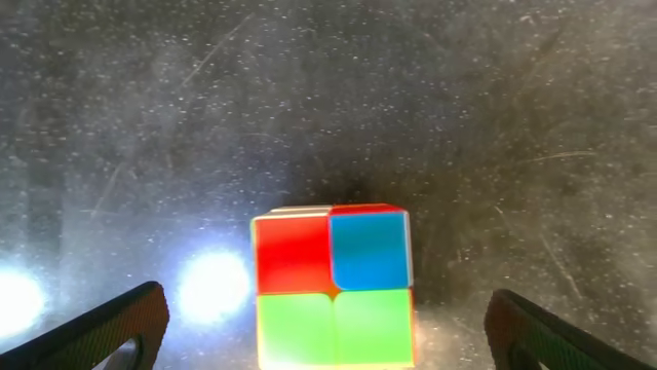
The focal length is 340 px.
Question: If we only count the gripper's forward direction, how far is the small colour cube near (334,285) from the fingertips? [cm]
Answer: 0.5 centimetres.

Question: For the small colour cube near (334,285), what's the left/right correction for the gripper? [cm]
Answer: Right: 0.2 centimetres.

